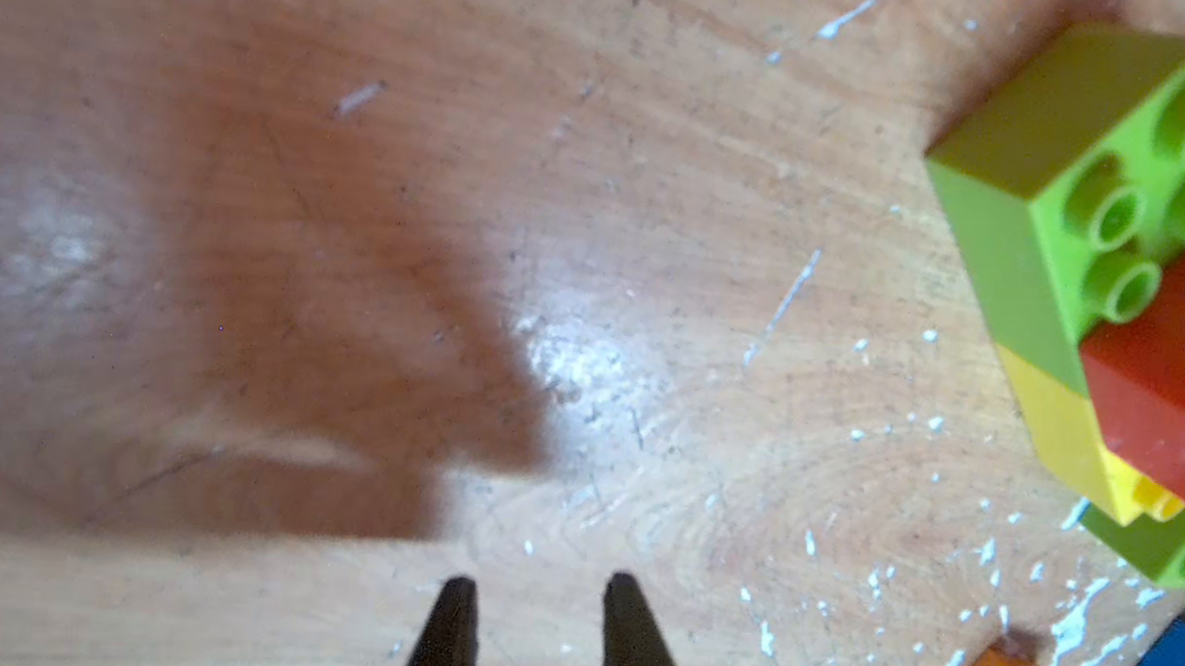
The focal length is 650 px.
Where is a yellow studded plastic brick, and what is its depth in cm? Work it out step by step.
Position in the image: (1061, 415)
Endpoints: (1001, 361), (1141, 513)
Apparent span = √((1141 − 1001)² + (513 − 361)²) = 207 px
Real span ≈ 4.2 cm
Distance from the camera = focal length × real span / apparent span = 650 × 4.2 / 207 = 13.2 cm
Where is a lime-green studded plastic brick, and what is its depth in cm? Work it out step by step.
Position in the image: (1080, 185)
Endpoints: (995, 93), (1173, 255)
Apparent span = √((1173 − 995)² + (255 − 93)²) = 241 px
Real span ≈ 3.7 cm
Distance from the camera = focal length × real span / apparent span = 650 × 3.7 / 241 = 10.0 cm
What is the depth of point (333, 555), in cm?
10.1
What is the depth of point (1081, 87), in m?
0.095
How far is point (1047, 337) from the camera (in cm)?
11.1
